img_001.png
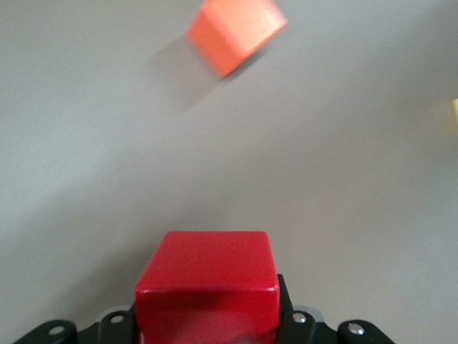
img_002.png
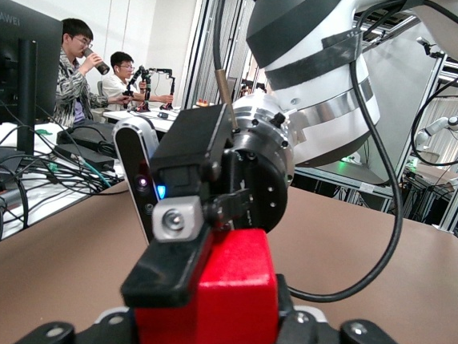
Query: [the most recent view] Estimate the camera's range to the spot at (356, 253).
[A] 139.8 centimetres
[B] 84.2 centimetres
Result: B
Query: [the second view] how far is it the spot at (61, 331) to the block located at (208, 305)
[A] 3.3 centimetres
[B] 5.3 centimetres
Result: B
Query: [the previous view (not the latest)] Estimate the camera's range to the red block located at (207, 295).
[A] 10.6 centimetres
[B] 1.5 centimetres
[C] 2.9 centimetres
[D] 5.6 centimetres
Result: A
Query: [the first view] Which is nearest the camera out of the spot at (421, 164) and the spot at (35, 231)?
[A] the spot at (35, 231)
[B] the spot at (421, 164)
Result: A
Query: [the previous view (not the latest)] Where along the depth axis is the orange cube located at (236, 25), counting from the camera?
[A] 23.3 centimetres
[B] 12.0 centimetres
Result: A
